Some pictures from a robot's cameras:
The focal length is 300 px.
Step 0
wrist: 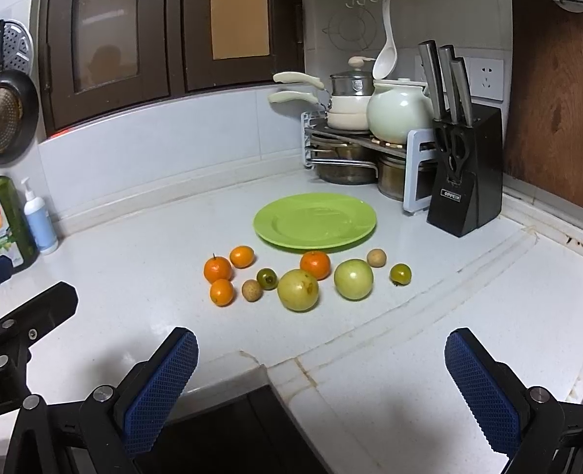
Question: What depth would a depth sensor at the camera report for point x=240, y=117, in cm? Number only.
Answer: 73.9

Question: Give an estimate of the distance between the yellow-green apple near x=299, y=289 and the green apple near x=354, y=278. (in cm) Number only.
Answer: 6.6

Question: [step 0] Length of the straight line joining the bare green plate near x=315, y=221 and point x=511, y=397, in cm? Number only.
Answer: 50.5

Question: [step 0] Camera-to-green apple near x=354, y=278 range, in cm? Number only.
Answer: 34.6

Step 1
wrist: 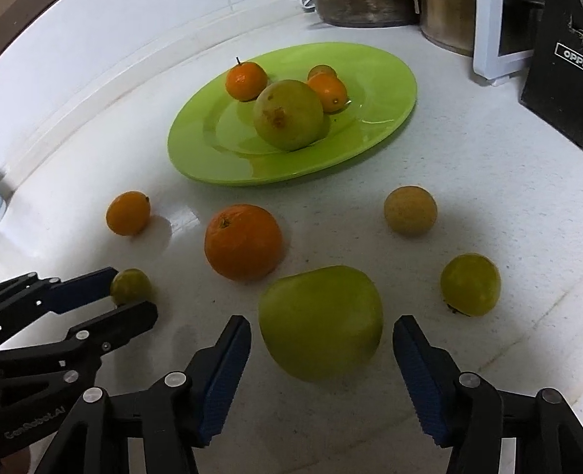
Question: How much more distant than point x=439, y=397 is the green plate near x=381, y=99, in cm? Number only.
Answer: 14.5

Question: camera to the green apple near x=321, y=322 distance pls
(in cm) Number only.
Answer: 9.6

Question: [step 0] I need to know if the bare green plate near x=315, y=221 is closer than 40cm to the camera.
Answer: no

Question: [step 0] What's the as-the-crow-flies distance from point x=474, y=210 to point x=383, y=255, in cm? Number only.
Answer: 20.7

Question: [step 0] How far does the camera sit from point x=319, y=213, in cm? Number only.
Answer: 58.9

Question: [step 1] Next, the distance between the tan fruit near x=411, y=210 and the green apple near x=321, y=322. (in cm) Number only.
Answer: 7.8

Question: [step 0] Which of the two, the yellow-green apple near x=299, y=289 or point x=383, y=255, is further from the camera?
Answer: point x=383, y=255

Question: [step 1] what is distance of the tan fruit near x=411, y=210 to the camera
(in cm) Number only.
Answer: 14.0

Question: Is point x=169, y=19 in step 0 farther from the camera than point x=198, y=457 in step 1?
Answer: yes

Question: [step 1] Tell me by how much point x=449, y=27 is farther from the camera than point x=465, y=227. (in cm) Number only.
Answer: 9.3

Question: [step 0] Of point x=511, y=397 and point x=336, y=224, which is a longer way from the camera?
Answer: point x=336, y=224

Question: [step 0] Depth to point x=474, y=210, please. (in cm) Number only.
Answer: 45.8

